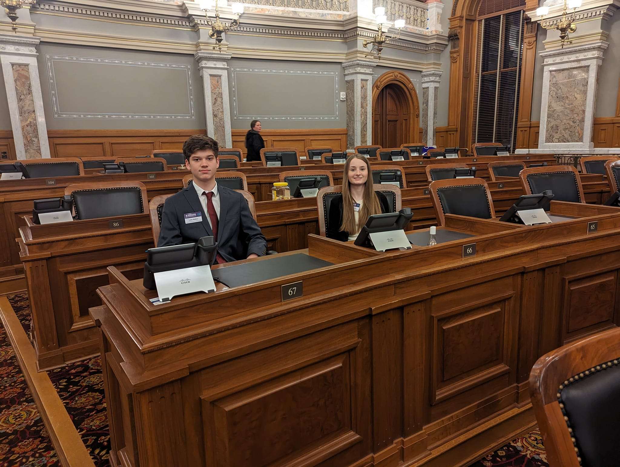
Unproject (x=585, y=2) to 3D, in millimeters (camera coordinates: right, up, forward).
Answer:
(4888, 4108, 7504)

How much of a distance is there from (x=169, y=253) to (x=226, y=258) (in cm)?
106

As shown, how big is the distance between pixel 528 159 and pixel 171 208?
6614 mm

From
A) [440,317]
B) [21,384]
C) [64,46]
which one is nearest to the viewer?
[440,317]

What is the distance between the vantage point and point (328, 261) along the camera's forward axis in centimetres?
160

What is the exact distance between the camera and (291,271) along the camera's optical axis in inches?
55.6

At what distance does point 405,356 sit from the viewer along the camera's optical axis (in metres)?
1.42

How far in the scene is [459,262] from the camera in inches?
61.4

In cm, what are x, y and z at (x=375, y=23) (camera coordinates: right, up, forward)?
(140, 451, 909)

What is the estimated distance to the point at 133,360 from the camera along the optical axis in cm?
101

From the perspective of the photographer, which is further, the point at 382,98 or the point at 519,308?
the point at 382,98

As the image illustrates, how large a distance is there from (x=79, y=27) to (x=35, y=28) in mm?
625

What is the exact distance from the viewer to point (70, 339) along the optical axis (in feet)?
7.80

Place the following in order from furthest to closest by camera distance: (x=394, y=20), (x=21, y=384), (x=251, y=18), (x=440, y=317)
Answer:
(x=394, y=20)
(x=251, y=18)
(x=21, y=384)
(x=440, y=317)

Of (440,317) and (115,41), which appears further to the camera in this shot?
(115,41)

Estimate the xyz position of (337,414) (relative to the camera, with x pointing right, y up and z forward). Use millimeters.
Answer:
(84, -553, 1288)

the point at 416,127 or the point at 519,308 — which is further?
the point at 416,127

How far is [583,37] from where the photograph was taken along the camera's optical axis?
7.63 metres

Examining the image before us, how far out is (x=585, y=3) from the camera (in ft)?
24.6

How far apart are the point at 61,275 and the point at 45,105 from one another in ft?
19.6

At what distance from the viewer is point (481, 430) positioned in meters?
1.64

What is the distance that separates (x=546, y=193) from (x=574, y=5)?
18.4 feet

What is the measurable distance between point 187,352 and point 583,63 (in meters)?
9.14
